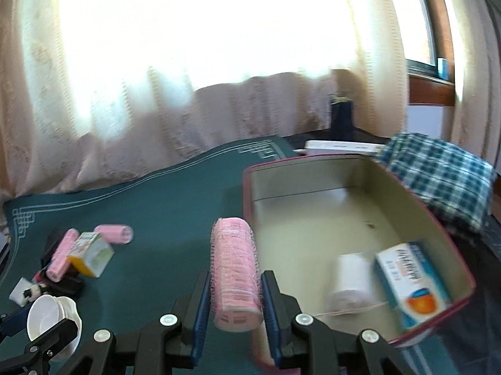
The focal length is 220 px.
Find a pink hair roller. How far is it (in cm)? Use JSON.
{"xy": [237, 273], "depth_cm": 10.8}
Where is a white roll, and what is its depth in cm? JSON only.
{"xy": [350, 274], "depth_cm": 15.7}
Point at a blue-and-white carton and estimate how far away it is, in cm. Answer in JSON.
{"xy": [410, 282], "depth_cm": 14.7}
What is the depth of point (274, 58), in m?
0.39
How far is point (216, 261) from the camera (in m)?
0.12
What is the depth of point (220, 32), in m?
0.34
